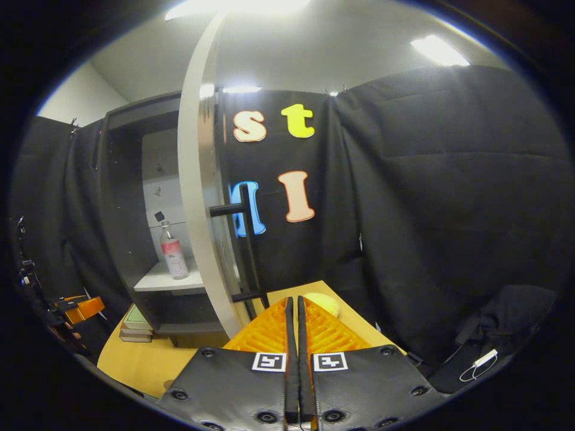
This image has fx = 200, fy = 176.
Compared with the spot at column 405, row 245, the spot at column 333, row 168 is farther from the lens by 300 mm.
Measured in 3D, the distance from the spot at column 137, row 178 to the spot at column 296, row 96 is 1096 mm.
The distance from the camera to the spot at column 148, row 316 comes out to 376 mm.
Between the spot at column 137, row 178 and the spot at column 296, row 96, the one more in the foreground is the spot at column 137, row 178.
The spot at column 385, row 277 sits 888 mm from the camera.
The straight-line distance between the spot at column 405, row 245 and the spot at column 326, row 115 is 1020 mm.
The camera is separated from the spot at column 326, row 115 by 1100 mm.
